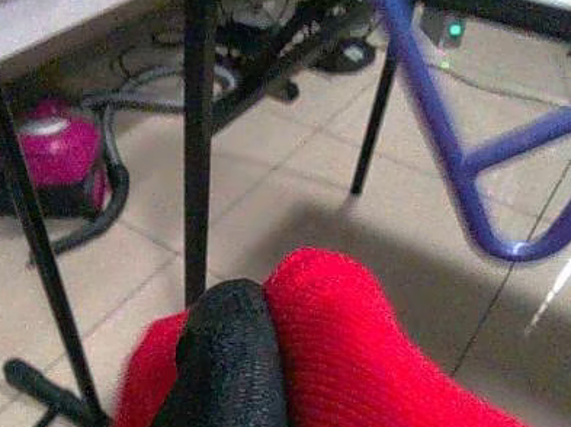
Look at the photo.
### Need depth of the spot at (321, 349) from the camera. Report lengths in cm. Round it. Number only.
7

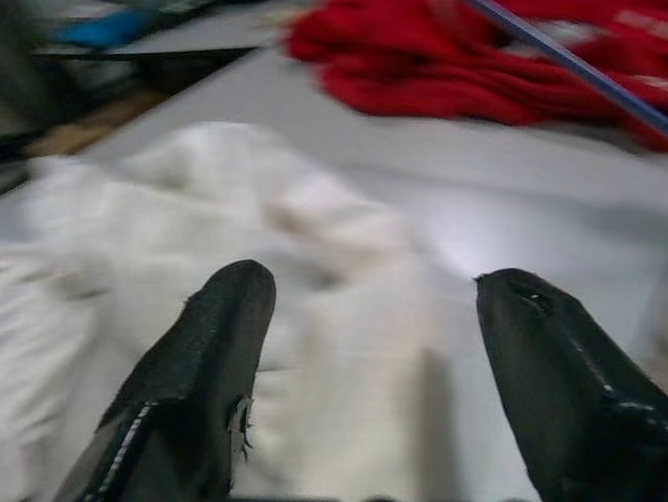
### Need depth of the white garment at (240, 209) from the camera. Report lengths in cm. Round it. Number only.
20

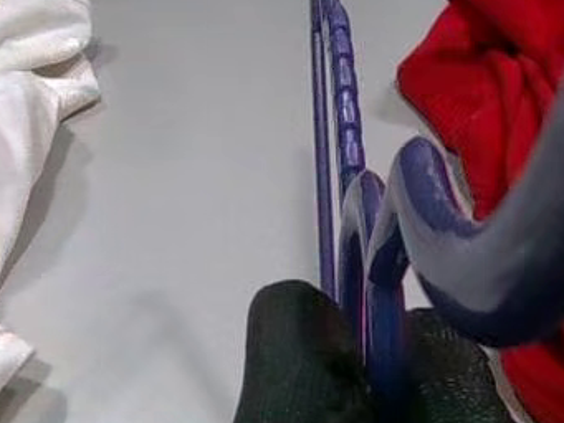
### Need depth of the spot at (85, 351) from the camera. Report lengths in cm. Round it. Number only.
24

